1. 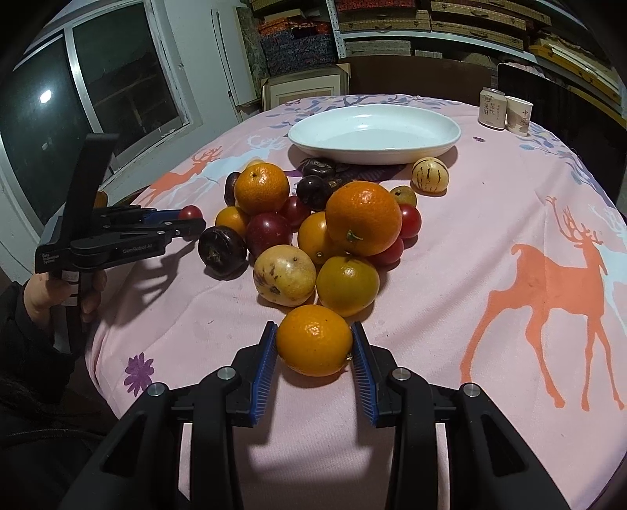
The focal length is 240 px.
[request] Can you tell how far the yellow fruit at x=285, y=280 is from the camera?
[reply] around 14.1 cm
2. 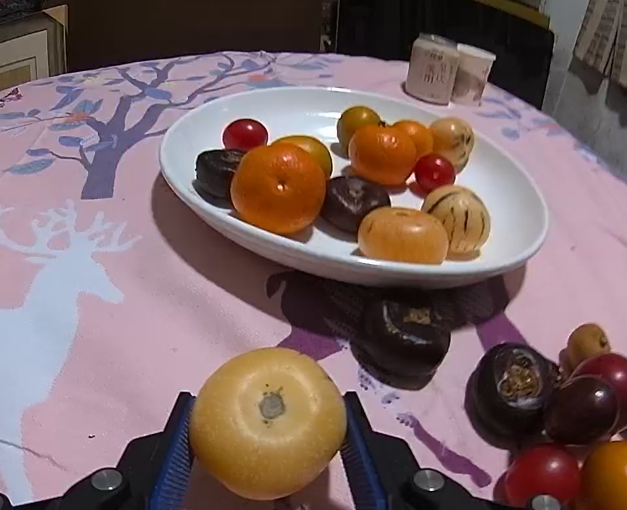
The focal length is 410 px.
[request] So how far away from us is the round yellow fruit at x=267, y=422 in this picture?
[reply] around 9.2 cm
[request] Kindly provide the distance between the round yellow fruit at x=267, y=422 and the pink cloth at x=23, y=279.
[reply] around 15.5 cm
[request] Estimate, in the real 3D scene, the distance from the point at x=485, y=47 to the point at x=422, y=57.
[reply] around 114.7 cm
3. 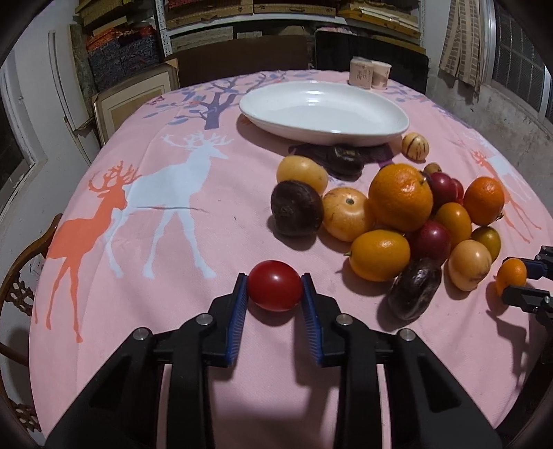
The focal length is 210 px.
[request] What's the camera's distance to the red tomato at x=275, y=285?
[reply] around 10.7 cm
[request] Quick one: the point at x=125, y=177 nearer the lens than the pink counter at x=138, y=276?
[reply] no
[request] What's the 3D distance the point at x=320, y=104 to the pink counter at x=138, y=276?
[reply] around 37.2 cm
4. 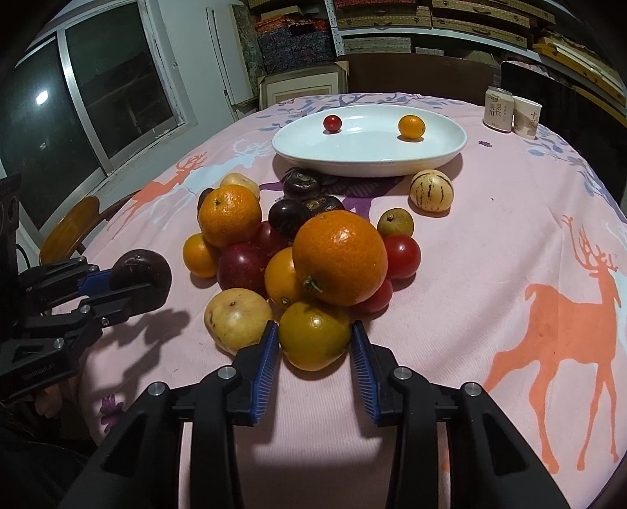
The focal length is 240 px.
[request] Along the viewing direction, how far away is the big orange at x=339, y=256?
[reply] around 9.2 cm
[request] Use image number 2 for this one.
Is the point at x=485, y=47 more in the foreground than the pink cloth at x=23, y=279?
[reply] no
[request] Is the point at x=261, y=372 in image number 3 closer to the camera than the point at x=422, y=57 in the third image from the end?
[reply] yes
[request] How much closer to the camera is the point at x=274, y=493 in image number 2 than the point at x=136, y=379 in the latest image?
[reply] 3.9 cm
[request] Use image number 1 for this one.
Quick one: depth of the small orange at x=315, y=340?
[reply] around 10.0 cm
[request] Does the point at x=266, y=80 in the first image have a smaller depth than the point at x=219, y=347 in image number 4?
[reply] no
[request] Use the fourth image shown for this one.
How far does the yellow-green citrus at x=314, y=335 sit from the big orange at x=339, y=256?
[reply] around 3.8 cm
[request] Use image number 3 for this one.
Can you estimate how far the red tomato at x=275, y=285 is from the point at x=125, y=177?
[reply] around 23.6 cm
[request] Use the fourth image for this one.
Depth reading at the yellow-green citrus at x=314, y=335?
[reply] around 10.6 cm
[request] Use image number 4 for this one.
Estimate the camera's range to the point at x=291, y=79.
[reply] around 118.5 cm
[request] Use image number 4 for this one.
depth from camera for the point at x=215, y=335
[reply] around 11.9 cm
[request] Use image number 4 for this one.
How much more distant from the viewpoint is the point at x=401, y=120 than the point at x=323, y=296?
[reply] around 16.0 cm
